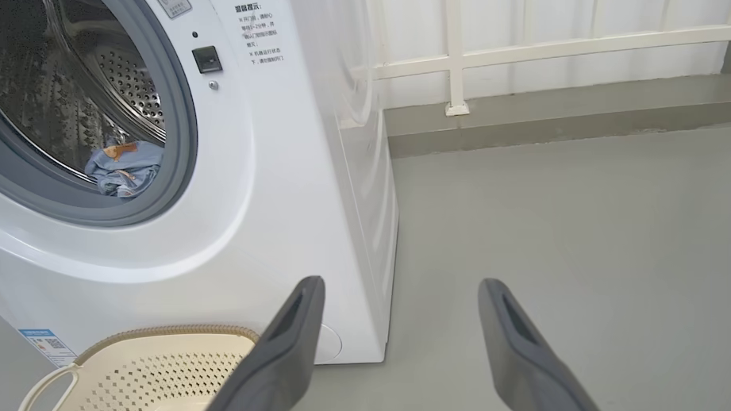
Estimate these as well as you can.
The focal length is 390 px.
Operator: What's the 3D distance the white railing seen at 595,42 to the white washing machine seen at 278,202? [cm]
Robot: 102.8 centimeters
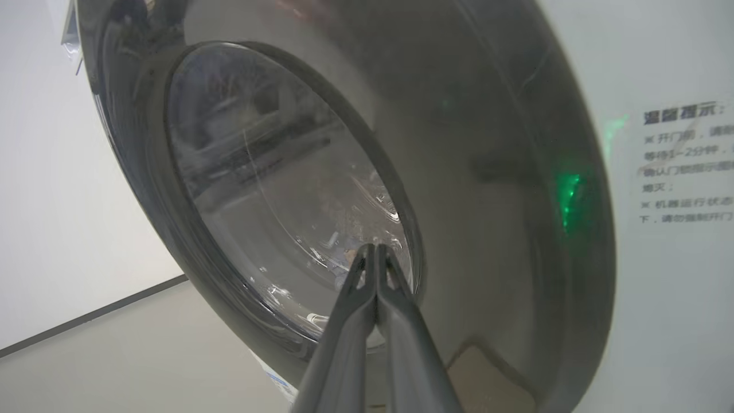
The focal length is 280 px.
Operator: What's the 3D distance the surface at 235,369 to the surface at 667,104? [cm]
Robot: 92.3 centimeters
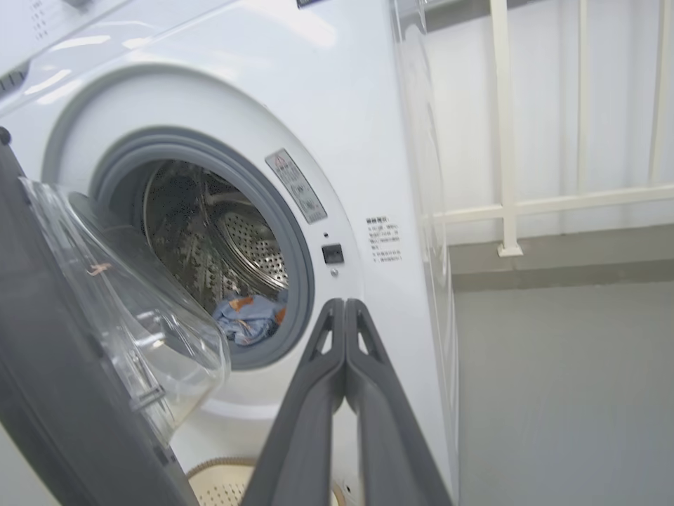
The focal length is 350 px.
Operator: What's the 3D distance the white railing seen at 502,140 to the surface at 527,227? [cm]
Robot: 32.5 centimeters
